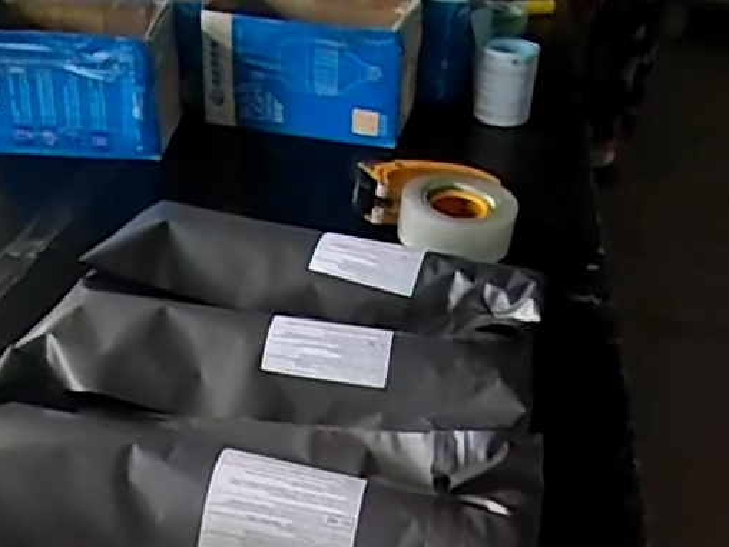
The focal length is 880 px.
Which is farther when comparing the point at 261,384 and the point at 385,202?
the point at 385,202

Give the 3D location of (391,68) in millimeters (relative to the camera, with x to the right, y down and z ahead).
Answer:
(37, -284, 1219)

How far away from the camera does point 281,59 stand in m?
1.230

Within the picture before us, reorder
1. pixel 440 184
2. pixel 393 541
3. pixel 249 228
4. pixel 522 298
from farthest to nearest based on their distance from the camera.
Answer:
pixel 440 184 > pixel 249 228 > pixel 522 298 > pixel 393 541

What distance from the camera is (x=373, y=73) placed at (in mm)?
1218

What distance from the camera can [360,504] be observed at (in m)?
0.583

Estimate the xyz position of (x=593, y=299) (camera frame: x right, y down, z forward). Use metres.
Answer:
(0.241, 0.028, 0.940)

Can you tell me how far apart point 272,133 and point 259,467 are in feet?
2.518

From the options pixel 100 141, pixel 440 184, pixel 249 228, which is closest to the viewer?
pixel 249 228

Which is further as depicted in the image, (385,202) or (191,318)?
(385,202)

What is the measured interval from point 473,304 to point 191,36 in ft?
2.140

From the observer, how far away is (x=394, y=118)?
1.260 metres

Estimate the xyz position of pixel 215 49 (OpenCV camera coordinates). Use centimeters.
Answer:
(-21.3, -32.0, 124.9)

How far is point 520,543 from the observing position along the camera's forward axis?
579 mm

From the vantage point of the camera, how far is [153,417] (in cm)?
69.7

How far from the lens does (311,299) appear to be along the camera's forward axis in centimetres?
87.4

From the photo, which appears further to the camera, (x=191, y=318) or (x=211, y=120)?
(x=211, y=120)

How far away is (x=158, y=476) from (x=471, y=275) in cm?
37.8

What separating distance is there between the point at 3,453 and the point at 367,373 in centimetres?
28.3

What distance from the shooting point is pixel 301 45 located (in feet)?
3.978

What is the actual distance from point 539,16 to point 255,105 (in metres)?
0.955

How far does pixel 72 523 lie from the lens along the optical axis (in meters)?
0.584

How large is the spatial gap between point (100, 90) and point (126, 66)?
0.161ft
